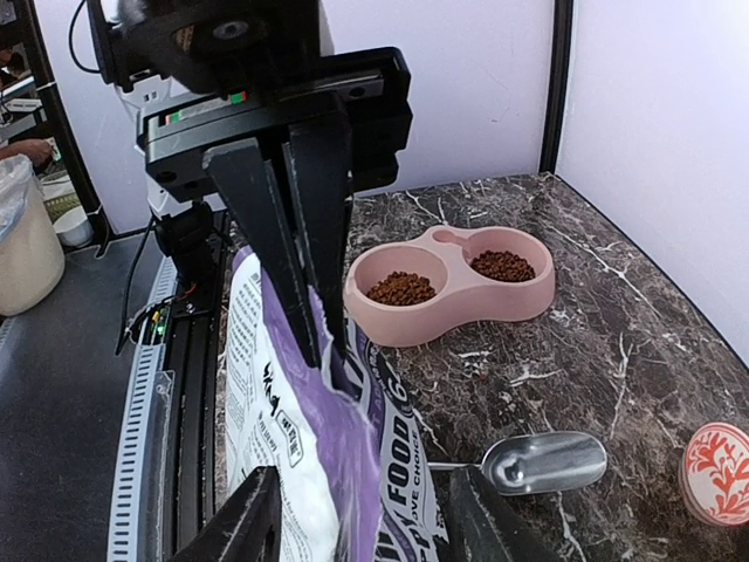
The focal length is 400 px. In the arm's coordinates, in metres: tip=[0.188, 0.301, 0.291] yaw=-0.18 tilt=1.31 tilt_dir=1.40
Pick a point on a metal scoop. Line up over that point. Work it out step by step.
Metal scoop: pixel (544, 460)
Where the gripper would land: below the picture
Offset right in the picture ≈ 0.153 m
Offset up in the picture ≈ 0.100 m
Picture right, in the arm's axes = (cos(yaw), sin(yaw)) = (cos(-0.18), sin(-0.18)) = (0.984, -0.179)
Picture up, in the arm's axes = (-sin(yaw), cos(yaw)) = (0.179, 0.984)
Move = offset right × picture right + offset up × picture up = 0.153 × (0.984, -0.179) + 0.100 × (0.179, 0.984) = (0.168, 0.071) m
Target = tip + move = (0.188, 0.301) + (0.168, 0.071) = (0.356, 0.372) m
Length of the move = √(0.168² + 0.071²) = 0.182 m
Lined up already (within 0.02 m)? 0.182 ≥ 0.02, so no
